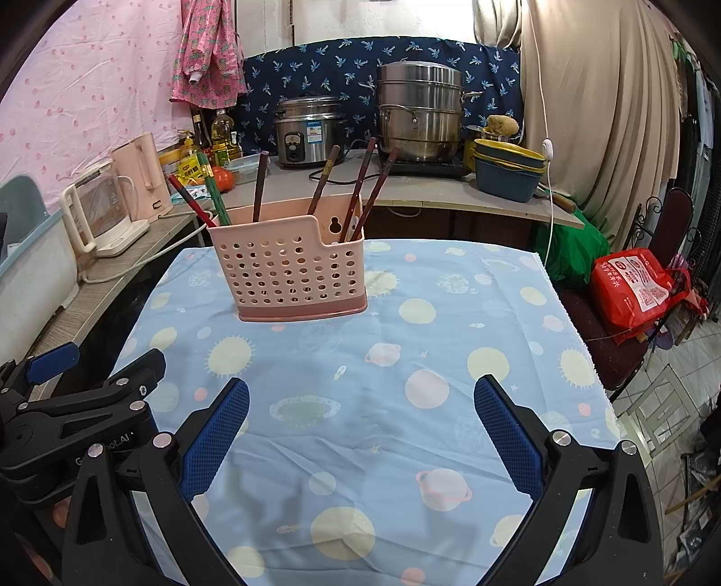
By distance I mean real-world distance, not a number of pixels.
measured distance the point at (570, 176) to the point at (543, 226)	16.7 inches
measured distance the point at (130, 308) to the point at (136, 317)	1.1 inches
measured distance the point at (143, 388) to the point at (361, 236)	11.0 inches
